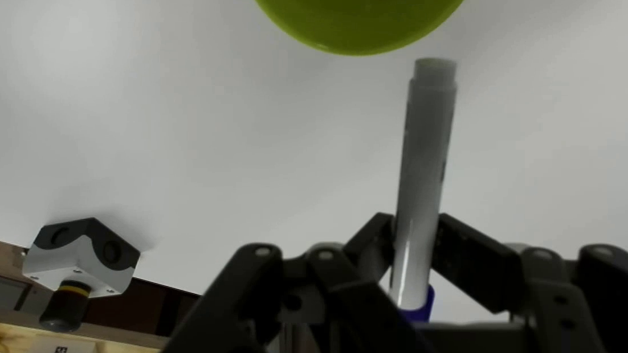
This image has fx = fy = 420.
Depth ordering question: the blue pen at column 423, row 181 in front of pixel column 482, row 48 relative to the camera? -> yes
How much more remote from the camera is pixel column 347, row 146 than pixel column 502, row 3? Roughly is fine. -> 10 cm
How do pixel column 13, row 194 and pixel column 322, row 156 compare, which is closer to the camera? -> pixel column 322, row 156
For this image, determine the depth of pixel column 231, row 154. Roughly is fine. -> 37 cm
